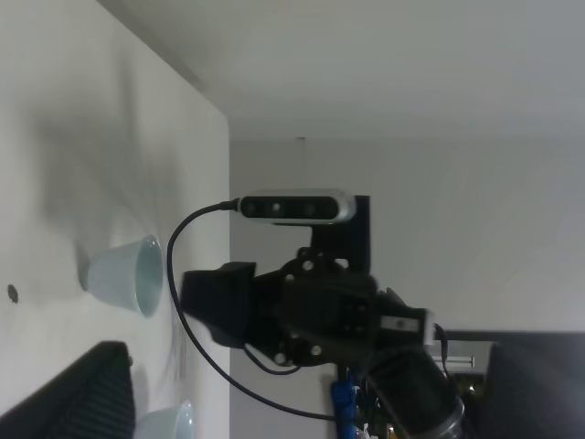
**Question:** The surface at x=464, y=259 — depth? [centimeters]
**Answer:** The depth is 124.7 centimeters.

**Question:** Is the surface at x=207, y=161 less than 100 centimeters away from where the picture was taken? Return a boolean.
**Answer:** true

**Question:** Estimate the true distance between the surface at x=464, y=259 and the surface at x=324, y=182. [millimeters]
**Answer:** roughly 356 millimeters

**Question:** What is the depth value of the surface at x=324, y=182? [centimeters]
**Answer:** That's 124.3 centimeters.

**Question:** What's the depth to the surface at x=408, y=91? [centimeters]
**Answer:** It's about 79.0 centimeters away.

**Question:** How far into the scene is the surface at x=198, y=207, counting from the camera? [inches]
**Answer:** I'd estimate 26.5 inches.

